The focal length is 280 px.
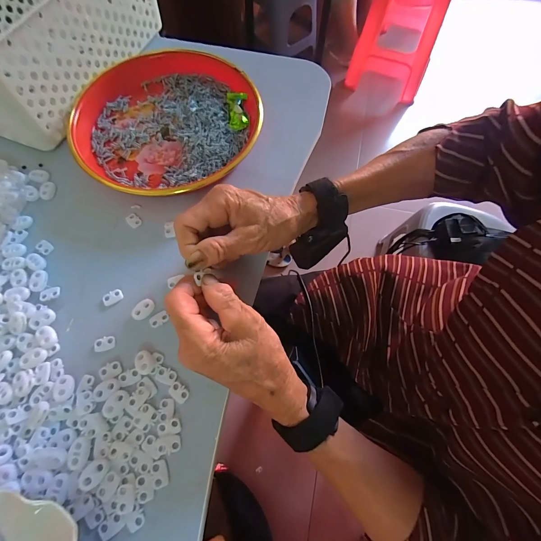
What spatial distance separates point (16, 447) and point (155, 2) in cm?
53.9

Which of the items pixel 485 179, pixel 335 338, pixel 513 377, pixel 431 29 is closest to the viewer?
pixel 513 377

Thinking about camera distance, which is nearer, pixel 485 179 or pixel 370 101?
pixel 485 179

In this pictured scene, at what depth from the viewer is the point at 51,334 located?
0.259 m

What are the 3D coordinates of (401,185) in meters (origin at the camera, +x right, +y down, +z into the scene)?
(0.133, -0.086, 0.287)

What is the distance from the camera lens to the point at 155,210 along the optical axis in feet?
1.037

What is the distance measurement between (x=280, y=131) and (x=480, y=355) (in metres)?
0.494

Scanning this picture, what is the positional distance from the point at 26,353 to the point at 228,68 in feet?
1.261

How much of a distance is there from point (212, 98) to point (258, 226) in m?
0.226

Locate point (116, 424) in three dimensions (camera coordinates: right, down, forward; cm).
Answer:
(-12.7, 12.7, 23.3)

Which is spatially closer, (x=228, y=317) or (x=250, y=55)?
(x=228, y=317)

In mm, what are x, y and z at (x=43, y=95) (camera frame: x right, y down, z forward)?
(-318, -245, 397)

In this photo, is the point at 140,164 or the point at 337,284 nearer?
the point at 140,164

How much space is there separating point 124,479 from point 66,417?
7.1 centimetres

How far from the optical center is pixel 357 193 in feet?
0.909

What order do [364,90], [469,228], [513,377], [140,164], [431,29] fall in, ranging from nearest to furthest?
[513,377] → [140,164] → [469,228] → [431,29] → [364,90]

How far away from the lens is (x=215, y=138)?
1.101 feet

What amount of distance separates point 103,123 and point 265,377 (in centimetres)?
36.4

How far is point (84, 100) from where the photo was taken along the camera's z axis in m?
0.343

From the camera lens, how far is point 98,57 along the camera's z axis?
1.542 ft

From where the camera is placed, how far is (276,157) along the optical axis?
1.994ft

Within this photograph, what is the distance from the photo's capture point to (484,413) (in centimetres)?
21.1

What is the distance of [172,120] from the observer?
0.355 meters
